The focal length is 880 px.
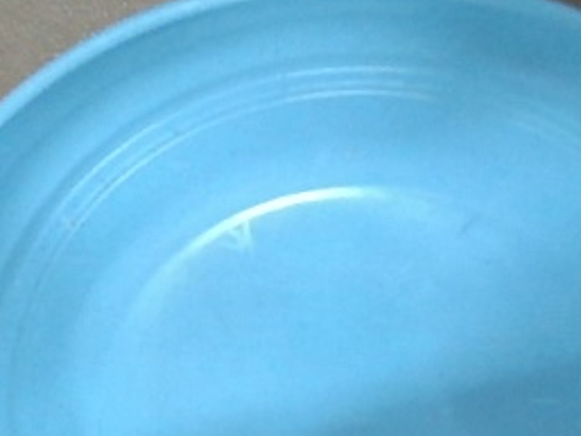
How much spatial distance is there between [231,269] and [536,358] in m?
0.065

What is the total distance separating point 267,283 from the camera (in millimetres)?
180

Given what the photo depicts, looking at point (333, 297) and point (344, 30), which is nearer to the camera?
point (344, 30)

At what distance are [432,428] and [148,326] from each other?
6.4 cm

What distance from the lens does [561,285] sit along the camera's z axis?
0.170 metres

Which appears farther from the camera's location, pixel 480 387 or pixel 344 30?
pixel 480 387

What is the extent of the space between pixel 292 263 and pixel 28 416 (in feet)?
0.223

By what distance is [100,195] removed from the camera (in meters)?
0.177

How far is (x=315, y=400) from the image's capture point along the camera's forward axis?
0.184m

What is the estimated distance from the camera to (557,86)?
15.2 cm

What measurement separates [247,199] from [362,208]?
23mm

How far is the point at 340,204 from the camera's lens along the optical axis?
0.173 meters

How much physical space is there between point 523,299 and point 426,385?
27 millimetres

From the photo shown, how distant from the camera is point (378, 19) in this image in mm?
149

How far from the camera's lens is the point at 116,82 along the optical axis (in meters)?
0.160

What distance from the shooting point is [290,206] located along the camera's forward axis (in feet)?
0.575

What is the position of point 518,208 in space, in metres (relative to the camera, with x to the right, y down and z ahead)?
(0.044, -0.002, 0.168)

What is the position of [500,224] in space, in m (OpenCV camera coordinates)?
(0.041, 0.001, 0.170)

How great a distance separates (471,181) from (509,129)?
1.3cm

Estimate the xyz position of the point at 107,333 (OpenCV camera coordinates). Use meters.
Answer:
(-0.038, 0.025, 0.187)
